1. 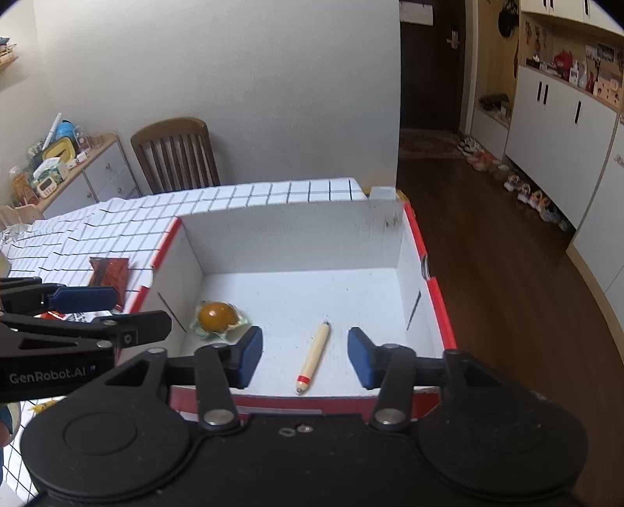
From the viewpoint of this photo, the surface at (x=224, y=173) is 120.9 cm away.
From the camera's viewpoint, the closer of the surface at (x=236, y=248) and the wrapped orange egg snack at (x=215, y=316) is the wrapped orange egg snack at (x=215, y=316).
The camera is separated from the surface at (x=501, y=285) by 115.9 cm.
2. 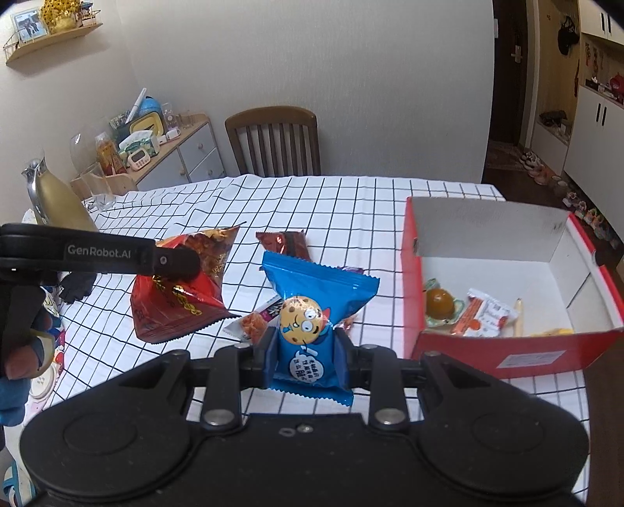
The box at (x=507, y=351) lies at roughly 21.0 cm from the camera.
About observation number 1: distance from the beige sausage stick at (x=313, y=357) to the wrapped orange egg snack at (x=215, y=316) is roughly 11.4 cm
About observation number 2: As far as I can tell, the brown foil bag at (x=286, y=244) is 39.5 cm from the camera.
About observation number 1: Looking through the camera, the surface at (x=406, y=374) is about 7.6 cm away.
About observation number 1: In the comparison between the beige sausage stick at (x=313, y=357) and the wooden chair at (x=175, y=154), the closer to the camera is the beige sausage stick.
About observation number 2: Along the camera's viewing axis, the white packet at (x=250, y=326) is 31.1 cm out.
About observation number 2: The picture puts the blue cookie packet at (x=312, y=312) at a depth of 12.4 cm.
